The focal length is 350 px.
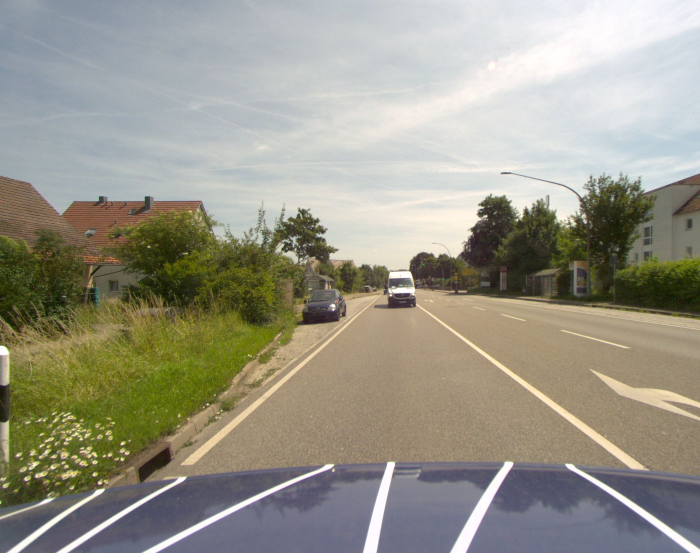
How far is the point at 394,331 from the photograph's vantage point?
40.4 feet

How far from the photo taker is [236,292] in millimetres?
12030

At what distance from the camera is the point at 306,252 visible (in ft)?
103

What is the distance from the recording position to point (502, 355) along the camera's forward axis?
7502 mm

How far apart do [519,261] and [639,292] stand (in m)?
20.5

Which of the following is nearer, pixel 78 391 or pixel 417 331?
pixel 78 391

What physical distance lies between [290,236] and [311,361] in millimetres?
23790

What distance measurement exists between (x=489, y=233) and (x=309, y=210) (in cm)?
3018

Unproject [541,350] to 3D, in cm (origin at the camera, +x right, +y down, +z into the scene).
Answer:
(456, 176, 767)

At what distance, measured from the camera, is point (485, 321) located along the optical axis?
14.2 metres

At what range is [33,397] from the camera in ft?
14.6

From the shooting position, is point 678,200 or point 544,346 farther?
point 678,200

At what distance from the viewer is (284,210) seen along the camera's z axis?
15020mm

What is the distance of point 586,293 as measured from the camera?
24.9m

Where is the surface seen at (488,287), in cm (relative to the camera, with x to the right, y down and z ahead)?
(2099, 172, 4998)

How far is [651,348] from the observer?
7382 mm

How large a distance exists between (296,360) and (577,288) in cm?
2554

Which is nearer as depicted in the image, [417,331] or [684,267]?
[417,331]

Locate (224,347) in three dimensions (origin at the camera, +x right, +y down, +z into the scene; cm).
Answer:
(-295, 172, 880)

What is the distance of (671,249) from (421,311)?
1249 inches

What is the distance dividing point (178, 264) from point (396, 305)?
16441 mm

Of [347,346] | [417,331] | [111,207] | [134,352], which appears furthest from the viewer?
[111,207]

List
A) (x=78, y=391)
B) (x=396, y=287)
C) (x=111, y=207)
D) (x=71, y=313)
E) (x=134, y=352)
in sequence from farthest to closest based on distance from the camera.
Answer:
(x=111, y=207), (x=396, y=287), (x=71, y=313), (x=134, y=352), (x=78, y=391)
